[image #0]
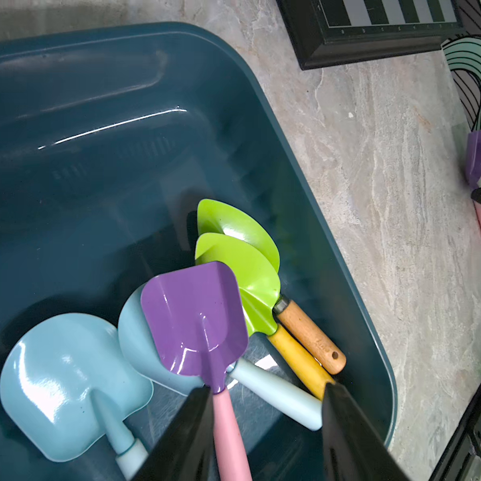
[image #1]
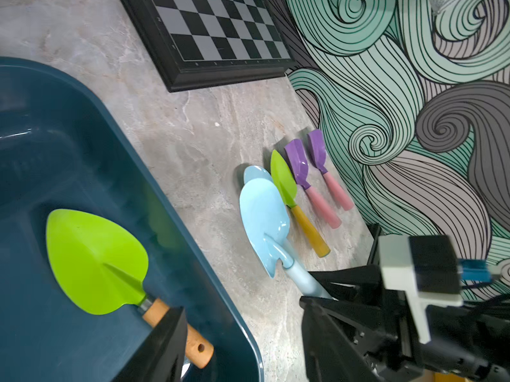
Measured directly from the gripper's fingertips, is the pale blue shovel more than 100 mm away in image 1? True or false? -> true
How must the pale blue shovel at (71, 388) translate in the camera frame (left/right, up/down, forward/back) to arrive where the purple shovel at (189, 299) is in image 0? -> right: 76 mm, up: 54 mm, forward: 12 mm
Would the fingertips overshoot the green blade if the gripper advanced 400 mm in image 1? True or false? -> true
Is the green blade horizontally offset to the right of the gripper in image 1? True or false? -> true
